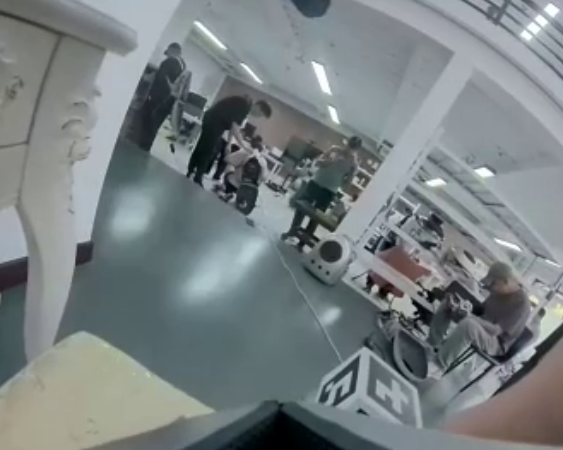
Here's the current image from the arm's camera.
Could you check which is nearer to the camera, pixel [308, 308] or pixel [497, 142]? Pixel [308, 308].
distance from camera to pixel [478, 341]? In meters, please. Approx. 1.50 m.
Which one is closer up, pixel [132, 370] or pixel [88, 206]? Pixel [132, 370].
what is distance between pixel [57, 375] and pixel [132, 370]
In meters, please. Approx. 0.09 m.
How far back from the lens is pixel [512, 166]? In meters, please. Approx. 2.84 m.
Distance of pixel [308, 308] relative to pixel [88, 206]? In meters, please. Approx. 1.37 m.
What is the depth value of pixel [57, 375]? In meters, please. Approx. 0.19 m.
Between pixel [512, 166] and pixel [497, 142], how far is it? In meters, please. Approx. 0.44 m.
